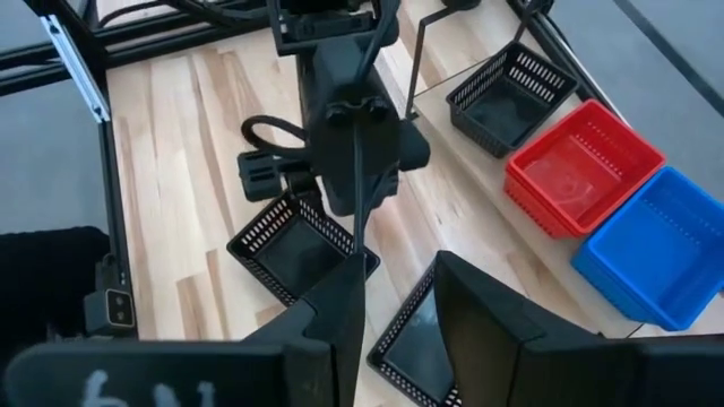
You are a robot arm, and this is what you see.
(1) Is the spot at (671, 68) less than 30 inches out from the lens? Reply YES or NO.
Solution: NO
(2) how far away is the spot at (93, 95) from the spot at (500, 23)
Roughly is fine.
Solution: 27 inches
(3) Out of the spot at (500, 23) and the spot at (639, 28), which is closer in?
Solution: The spot at (500, 23)
(4) The spot at (614, 271) and the spot at (639, 28): distance? Roughly is fine.
Solution: 82 inches
(5) The spot at (109, 295) to the spot at (583, 311), how far? Roughly is fine.
Solution: 22 inches
(6) What is the depth value of the spot at (109, 295)? Roughly is fine.
Solution: 16 inches
(7) Distance from camera: which is greater, the spot at (93, 95) or the spot at (614, 271)?
Solution: The spot at (93, 95)
